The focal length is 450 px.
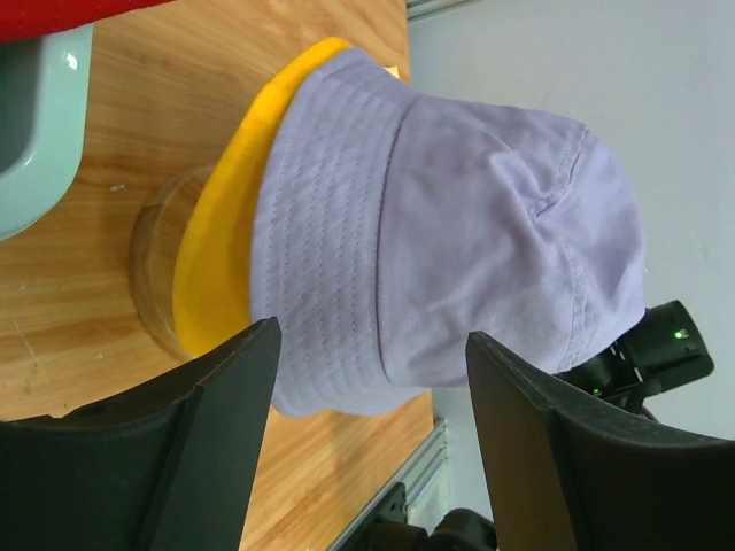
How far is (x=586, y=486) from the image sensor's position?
0.065 m

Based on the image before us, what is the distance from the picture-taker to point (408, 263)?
18.2 cm

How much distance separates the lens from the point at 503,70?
730 millimetres

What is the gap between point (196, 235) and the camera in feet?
0.640

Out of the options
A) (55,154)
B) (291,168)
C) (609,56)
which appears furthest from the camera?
(609,56)

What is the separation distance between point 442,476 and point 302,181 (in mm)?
747

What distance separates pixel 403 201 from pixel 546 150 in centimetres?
7.0

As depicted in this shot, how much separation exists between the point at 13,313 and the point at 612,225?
303mm

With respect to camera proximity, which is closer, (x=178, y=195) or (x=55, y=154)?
(x=55, y=154)

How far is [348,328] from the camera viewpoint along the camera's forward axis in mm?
186

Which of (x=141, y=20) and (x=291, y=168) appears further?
(x=141, y=20)

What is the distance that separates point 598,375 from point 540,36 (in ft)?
1.824

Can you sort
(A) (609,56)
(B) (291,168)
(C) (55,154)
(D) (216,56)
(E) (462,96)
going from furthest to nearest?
(E) (462,96) > (A) (609,56) > (D) (216,56) > (B) (291,168) > (C) (55,154)

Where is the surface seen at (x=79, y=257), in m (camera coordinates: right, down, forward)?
(-0.168, -0.012, 0.253)

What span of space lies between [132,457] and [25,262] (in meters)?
0.225

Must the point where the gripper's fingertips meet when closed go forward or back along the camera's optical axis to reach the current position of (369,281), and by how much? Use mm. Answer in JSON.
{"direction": "forward", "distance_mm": 34}

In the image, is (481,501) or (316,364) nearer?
(316,364)

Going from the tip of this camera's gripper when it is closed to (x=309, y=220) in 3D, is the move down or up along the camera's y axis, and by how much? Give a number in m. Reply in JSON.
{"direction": "up", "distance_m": 0.042}

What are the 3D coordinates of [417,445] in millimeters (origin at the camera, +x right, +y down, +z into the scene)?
(67, 260, 698)

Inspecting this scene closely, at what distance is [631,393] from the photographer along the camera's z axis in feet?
1.309

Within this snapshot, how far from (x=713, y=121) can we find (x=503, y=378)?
71.1 centimetres

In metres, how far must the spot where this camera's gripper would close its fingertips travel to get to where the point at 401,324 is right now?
0.040

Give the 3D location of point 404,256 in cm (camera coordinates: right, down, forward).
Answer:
(1.2, -0.9, 18.2)

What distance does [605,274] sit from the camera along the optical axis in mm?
199

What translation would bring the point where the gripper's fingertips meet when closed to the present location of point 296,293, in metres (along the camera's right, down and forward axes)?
(-0.030, -0.013, 0.029)

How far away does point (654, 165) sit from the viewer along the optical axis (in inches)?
25.47

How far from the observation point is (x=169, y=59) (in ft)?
1.025
